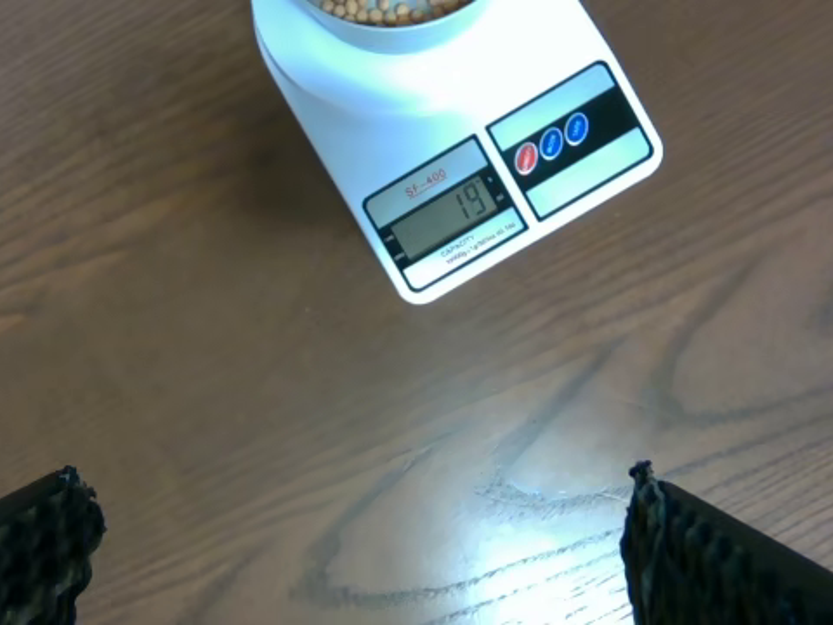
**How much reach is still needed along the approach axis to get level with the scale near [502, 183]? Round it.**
8 in more.

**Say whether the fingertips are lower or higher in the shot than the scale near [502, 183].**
In the shot, the fingertips appear lower than the scale near [502, 183].

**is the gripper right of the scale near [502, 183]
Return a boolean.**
false

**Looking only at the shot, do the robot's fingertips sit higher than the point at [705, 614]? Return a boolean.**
True.

